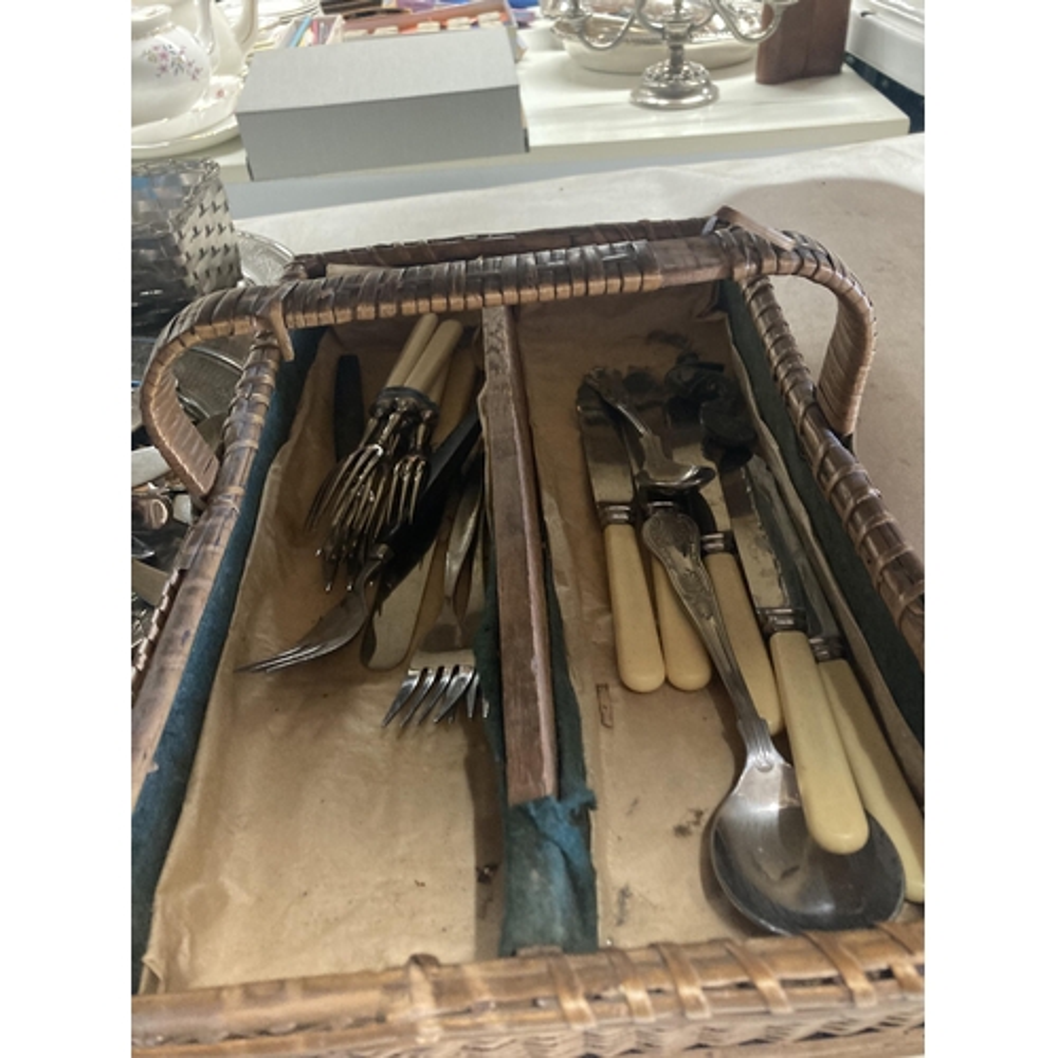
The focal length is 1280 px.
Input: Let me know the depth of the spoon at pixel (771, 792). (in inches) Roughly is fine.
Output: 21 inches
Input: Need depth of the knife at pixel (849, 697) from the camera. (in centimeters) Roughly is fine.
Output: 57 centimeters
